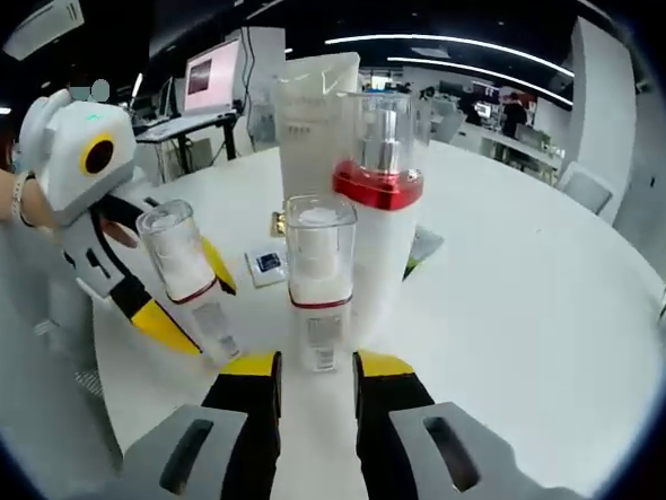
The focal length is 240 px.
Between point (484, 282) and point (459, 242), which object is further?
point (459, 242)

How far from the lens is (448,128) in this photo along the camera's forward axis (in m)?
1.694

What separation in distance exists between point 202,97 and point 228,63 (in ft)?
0.548

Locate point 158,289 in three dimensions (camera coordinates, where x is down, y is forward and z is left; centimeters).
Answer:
(4.4, 20.7, 18.8)

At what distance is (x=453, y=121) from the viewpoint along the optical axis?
1.690 meters

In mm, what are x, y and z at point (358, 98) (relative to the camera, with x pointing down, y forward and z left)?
(-64, 87, -12)

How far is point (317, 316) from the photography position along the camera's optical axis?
0.362 ft

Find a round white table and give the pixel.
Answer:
(524, 314)

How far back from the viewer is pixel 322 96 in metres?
0.105

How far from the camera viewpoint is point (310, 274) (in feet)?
0.323

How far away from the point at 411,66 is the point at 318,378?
5.745 m

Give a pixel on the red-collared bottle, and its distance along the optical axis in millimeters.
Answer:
(378, 201), 97 millimeters

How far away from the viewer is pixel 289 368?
157 mm

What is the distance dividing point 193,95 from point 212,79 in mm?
135

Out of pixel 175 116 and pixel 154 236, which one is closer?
pixel 154 236

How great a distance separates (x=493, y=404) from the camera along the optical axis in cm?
12.2

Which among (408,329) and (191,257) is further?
(408,329)

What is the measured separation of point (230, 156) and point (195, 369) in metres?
0.824

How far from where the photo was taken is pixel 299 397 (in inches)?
5.46
